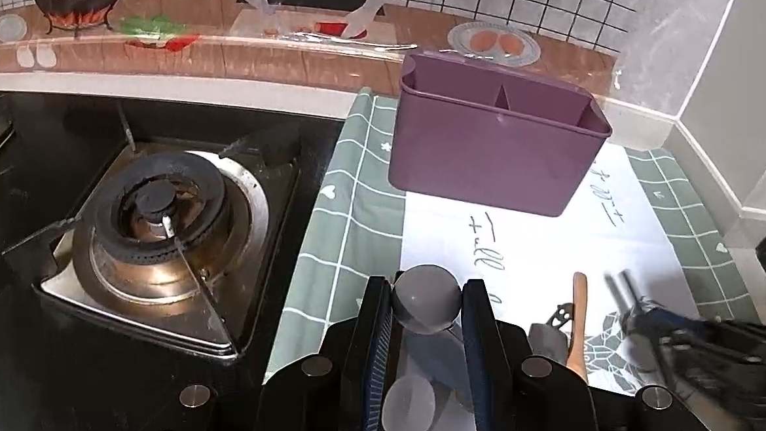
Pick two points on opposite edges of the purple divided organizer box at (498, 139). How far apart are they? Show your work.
True size ≈ 13.5 cm
Opposite edges: (487, 204), (512, 68)
Apparent size = √((512 − 487)² + (204 − 68)²) = 138 px
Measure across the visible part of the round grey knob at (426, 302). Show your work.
True size ≈ 2.2 cm
Opposite edges: (426, 264), (426, 334)
Apparent size = 334 − 264 = 70 px
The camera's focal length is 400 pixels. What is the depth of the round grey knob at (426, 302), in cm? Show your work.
Depth = focal length × true size ÷ apparent size = 400 × 2.2 ÷ 70 = 12.6 cm
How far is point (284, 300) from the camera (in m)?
0.260
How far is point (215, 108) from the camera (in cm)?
41.4
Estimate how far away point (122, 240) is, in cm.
23.2
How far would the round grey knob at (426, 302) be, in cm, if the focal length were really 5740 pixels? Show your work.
Depth = focal length × true size ÷ apparent size = 5740 × 2.2 ÷ 70 = 180.4 cm
